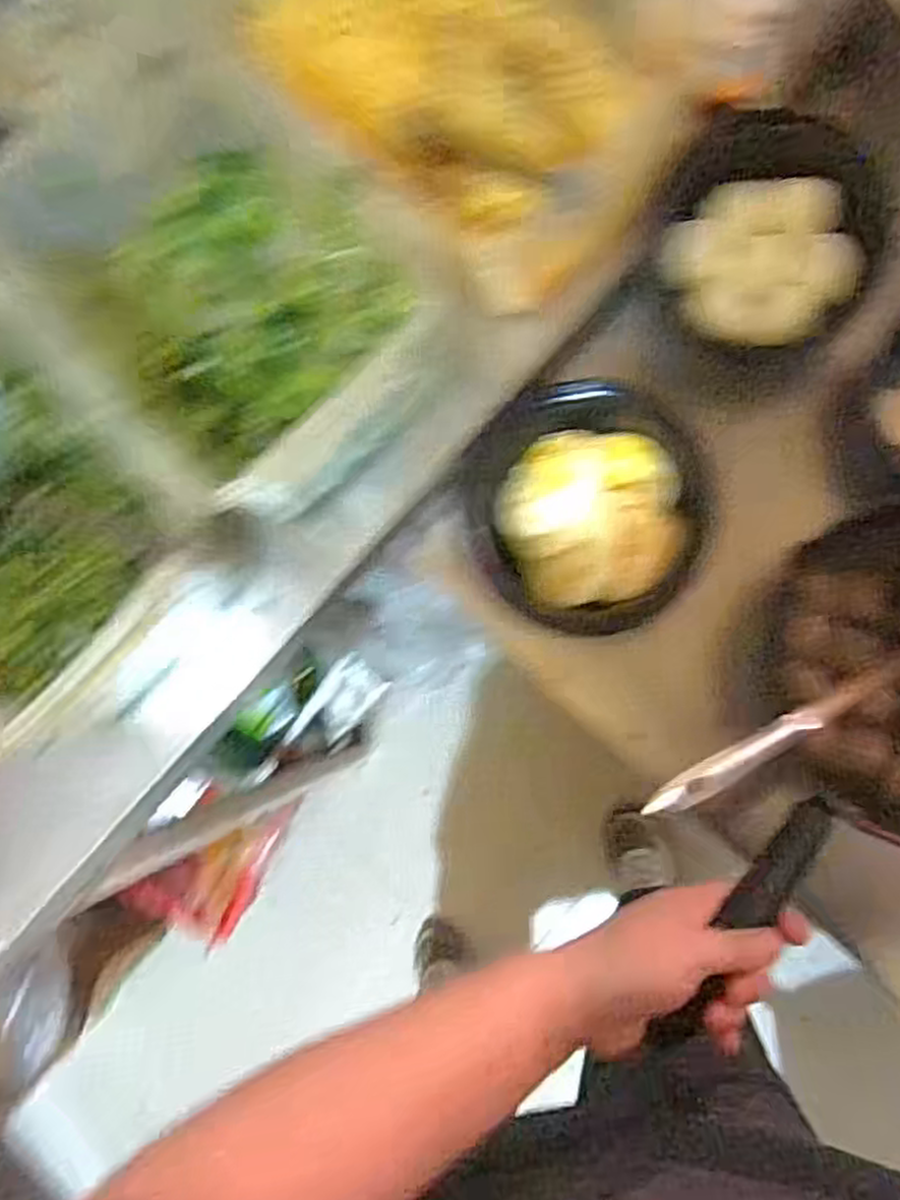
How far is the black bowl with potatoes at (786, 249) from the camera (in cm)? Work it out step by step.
Endpoints: (766, 108), (766, 388)
True span ≈ 20.9 cm
Apparent span = 388 - 108 = 280 px
Focal length ≈ 750 px
Depth = focal length · true span / apparent span = 750 · 20.9 / 280 = 56.0 cm
